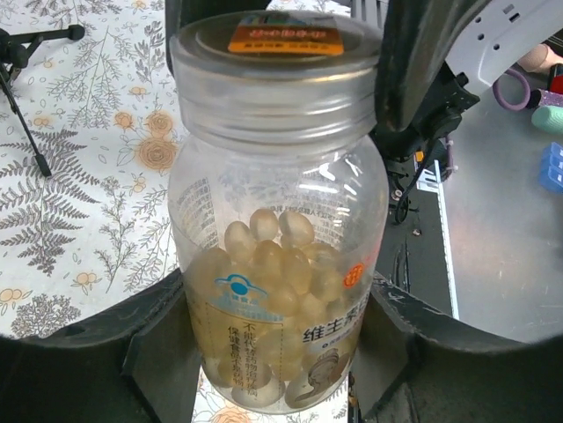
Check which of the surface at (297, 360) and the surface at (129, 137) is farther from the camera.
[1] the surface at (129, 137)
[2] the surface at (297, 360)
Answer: 1
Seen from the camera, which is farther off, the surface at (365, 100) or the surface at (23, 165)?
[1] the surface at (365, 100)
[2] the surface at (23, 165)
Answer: 2
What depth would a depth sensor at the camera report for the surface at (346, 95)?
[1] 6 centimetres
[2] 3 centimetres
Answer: 1
